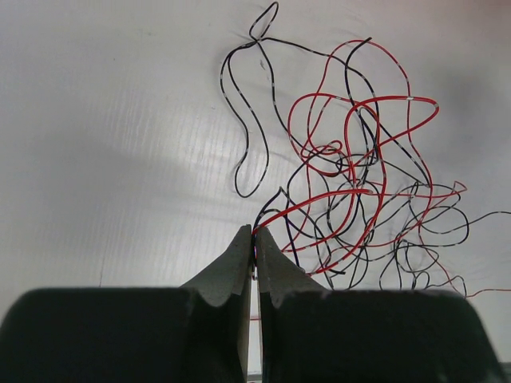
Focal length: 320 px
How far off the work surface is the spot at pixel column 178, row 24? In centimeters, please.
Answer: Its height is 0.0 centimetres.
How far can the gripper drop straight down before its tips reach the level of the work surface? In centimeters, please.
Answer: The tips are 11.0 centimetres up.
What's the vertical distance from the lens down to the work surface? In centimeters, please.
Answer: It's 24.6 centimetres up.
